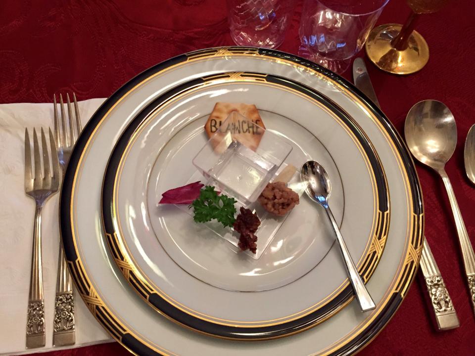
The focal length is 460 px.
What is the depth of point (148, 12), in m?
0.445
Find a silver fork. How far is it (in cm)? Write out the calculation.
Location: (63, 273)
Endpoints: (63, 344), (67, 95)
Size in the image = sqrt((67 - 63)**2 + (344 - 95)**2) = 249 px
Real size ~ 17.8 cm
Distance from the camera = focal length * real size / size in the image = 460 * 17.8 / 249 = 32.9 cm
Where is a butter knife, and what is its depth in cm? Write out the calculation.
Location: (426, 257)
Endpoints: (356, 60), (450, 329)
Size in the image = sqrt((450 - 356)**2 + (329 - 60)**2) = 285 px
Real size ~ 21.1 cm
Distance from the camera = focal length * real size / size in the image = 460 * 21.1 / 285 = 34.1 cm
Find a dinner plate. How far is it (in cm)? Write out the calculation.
Location: (215, 256)
Endpoints: (104, 202), (387, 222)
Size in the image = sqrt((387 - 104)**2 + (222 - 202)**2) = 284 px
Real size ~ 21.1 cm
Distance from the camera = focal length * real size / size in the image = 460 * 21.1 / 284 = 34.2 cm
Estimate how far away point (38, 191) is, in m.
0.359
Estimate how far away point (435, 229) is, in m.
0.367
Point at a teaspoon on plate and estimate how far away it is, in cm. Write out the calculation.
Location: (321, 198)
Endpoints: (308, 160), (368, 309)
Size in the image = sqrt((368 - 308)**2 + (309 - 160)**2) = 161 px
Real size ~ 12.3 cm
Distance from the camera = focal length * real size / size in the image = 460 * 12.3 / 161 = 35.1 cm
